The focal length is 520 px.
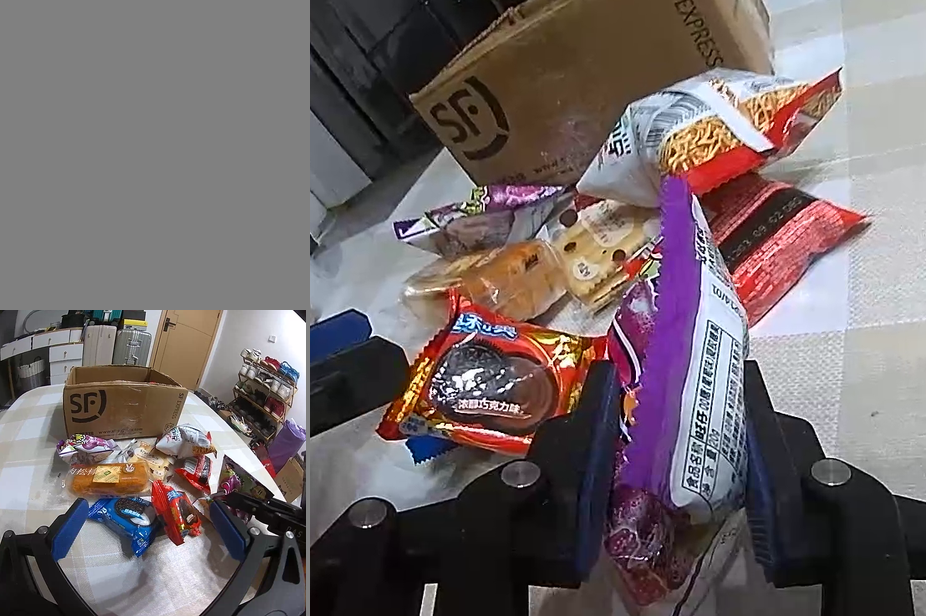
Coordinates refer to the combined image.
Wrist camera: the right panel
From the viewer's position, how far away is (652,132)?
171 millimetres

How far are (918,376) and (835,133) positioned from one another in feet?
0.438

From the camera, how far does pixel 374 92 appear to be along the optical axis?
2.249 metres

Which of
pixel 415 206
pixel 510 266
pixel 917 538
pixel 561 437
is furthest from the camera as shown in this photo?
pixel 415 206

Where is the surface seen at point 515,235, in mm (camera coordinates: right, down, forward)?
(-57, -39, 278)

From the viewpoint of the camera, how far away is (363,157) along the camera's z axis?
2.735m

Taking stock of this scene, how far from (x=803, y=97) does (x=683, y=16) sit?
0.255 feet

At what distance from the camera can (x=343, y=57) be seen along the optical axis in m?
2.115

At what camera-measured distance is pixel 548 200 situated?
0.949 feet

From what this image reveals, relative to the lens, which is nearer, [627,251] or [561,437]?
[561,437]

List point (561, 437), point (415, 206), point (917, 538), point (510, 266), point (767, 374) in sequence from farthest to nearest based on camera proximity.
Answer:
point (415, 206), point (510, 266), point (767, 374), point (561, 437), point (917, 538)

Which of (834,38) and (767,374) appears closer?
(767,374)

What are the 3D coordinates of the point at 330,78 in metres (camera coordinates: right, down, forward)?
(-1.601, -1.173, 2.267)

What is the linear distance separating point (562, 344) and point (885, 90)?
0.647 feet

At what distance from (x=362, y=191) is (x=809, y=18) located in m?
3.277

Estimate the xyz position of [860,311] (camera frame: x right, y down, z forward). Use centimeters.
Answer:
(8.0, 0.3, 15.6)

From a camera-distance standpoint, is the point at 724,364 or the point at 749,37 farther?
the point at 749,37

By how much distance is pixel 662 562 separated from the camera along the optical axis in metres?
0.099

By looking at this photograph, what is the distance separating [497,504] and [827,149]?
0.676 ft

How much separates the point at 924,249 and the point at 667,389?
4.77 inches

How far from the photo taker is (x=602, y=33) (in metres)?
0.224

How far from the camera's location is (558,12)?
0.723 feet

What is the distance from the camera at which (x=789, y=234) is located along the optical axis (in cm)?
16.6
